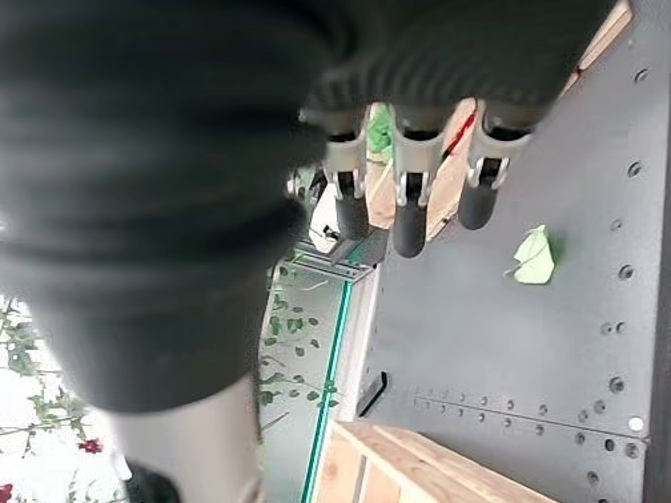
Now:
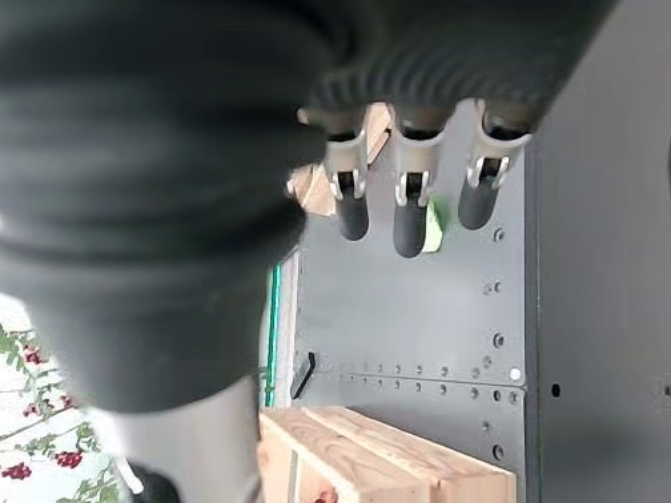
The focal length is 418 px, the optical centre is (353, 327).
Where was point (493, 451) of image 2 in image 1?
out of view
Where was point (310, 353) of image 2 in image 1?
[383, 373]
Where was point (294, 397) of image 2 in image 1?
[360, 415]
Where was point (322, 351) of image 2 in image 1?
[395, 373]
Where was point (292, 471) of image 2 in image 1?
[356, 489]
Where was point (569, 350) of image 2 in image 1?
out of view
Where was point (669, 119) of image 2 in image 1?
out of view
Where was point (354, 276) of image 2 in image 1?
[442, 300]
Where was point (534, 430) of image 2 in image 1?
[653, 489]
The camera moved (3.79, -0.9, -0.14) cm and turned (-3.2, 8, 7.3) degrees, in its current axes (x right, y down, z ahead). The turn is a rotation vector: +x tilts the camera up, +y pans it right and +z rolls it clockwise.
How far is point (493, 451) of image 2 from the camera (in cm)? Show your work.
Same point in image 1: out of view, so can't triangulate
Depth: about 36.1 cm
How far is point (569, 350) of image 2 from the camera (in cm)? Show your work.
Same point in image 1: out of view, so can't triangulate
Depth: about 36.3 cm
